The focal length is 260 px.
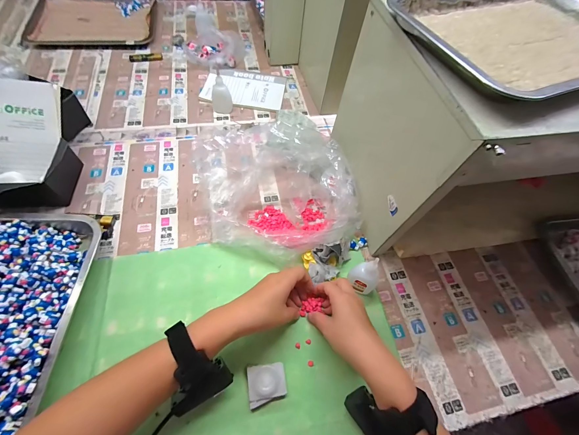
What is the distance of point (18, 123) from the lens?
0.449 metres

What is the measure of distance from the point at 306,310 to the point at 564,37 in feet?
1.665

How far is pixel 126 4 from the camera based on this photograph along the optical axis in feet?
2.625

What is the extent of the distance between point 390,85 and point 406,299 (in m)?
0.344

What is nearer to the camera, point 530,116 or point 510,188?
point 530,116

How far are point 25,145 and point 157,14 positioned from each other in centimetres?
60.5

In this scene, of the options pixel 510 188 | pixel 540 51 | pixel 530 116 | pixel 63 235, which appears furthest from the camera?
pixel 510 188

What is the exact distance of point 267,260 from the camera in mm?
445

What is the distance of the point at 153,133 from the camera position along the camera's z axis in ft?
1.891

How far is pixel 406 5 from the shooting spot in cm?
32.0

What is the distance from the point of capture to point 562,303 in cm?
45.1

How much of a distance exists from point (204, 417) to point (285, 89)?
2.260 ft

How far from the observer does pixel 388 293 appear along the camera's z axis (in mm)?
442

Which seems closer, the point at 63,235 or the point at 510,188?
the point at 63,235

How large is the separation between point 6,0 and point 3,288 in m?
0.918

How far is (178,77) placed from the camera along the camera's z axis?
2.220ft

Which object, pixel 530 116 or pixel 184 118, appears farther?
pixel 184 118

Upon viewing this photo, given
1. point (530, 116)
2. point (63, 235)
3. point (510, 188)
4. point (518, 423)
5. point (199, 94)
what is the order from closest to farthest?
point (530, 116), point (63, 235), point (510, 188), point (199, 94), point (518, 423)

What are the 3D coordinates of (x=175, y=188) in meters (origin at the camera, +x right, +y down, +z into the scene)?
(-0.222, -0.057, 0.511)

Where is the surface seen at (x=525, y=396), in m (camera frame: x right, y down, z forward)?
(0.340, 0.258, 0.377)

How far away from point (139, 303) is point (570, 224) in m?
0.799

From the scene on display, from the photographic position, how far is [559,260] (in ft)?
1.513

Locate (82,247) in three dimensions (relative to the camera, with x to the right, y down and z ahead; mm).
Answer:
(-341, 50, 431)
